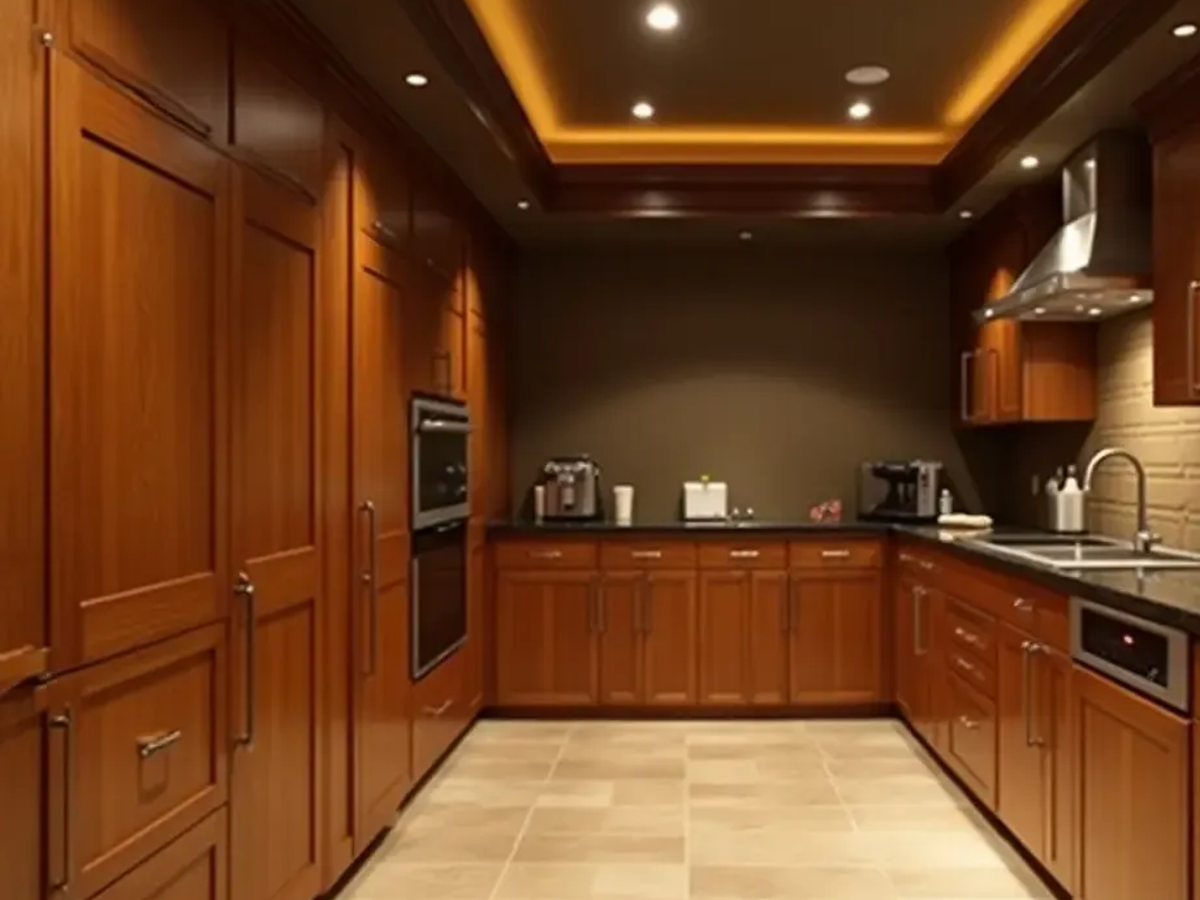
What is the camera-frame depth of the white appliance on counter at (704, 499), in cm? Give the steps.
Opposite edges: (680, 501), (728, 501)
Physical size across the line of sight ≈ 24.7 cm
Apparent size = 728 - 680 = 48 px
Focal length ≈ 1120 px
Depth = focal length * physical size / apparent size = 1120 * 24.7 / 48 = 576.3 cm
